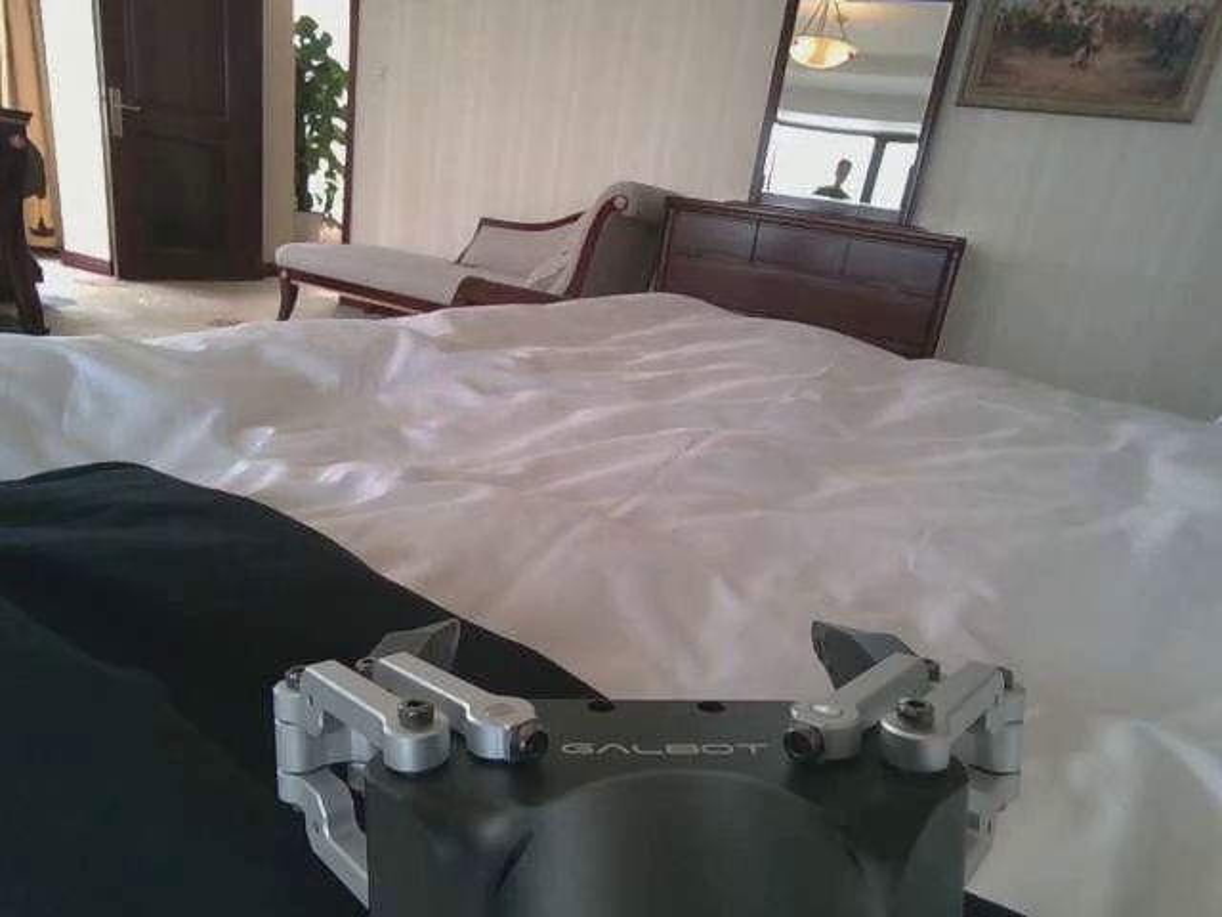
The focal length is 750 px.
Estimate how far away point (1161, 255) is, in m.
2.793
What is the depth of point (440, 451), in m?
0.570
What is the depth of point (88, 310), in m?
3.392
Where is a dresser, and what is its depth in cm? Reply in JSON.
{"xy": [871, 281], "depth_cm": 279.8}
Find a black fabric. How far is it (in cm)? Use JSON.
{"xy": [163, 597], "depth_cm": 28.0}
